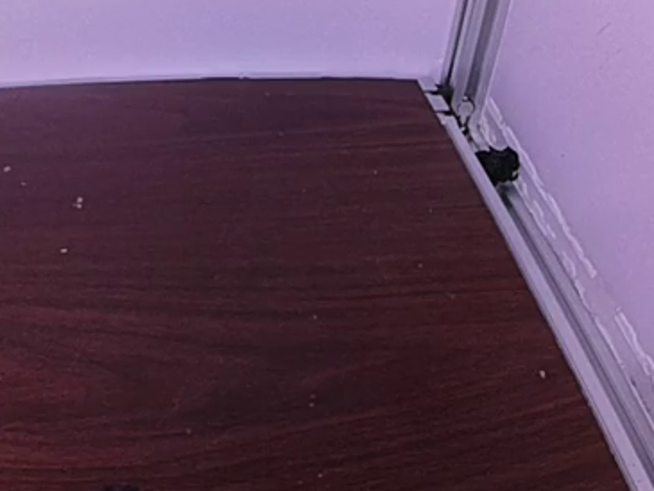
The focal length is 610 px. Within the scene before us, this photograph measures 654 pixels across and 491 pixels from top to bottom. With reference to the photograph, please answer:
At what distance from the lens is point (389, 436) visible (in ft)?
0.73

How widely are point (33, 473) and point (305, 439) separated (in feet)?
0.34

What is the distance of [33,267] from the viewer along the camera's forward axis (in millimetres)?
266

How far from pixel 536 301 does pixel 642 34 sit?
14.5cm

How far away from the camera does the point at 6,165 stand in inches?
12.56

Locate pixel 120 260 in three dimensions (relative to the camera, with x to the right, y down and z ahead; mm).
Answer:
(-97, 8, 277)

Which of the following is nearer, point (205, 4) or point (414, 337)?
point (414, 337)

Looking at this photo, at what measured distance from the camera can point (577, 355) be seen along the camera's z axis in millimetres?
257

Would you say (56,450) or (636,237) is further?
(636,237)

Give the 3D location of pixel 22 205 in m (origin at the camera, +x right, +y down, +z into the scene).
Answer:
(-0.163, -0.019, 0.297)

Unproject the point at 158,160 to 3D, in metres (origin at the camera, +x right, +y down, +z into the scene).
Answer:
(-0.096, -0.047, 0.336)

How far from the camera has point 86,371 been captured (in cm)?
23.0

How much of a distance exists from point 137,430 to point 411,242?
0.530 feet

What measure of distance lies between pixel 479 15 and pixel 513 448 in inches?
12.48

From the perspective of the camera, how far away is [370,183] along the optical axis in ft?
1.11

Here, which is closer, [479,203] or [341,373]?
[341,373]

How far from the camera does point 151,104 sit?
379mm

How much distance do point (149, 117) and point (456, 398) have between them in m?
0.25

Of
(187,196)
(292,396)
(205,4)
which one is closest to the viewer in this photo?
(292,396)

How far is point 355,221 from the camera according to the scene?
314 millimetres

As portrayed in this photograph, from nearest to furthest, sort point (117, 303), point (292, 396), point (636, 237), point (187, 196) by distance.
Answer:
point (292, 396) < point (117, 303) < point (636, 237) < point (187, 196)

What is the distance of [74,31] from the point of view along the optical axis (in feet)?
1.27

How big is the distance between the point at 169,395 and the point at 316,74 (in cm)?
27.9
